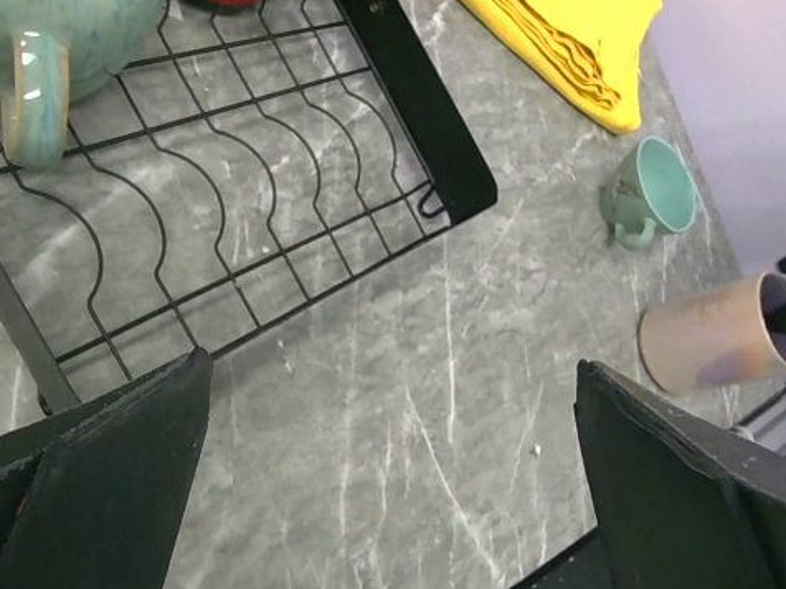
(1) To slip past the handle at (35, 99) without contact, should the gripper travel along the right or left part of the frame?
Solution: Right
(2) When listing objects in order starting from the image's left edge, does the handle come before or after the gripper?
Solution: Before
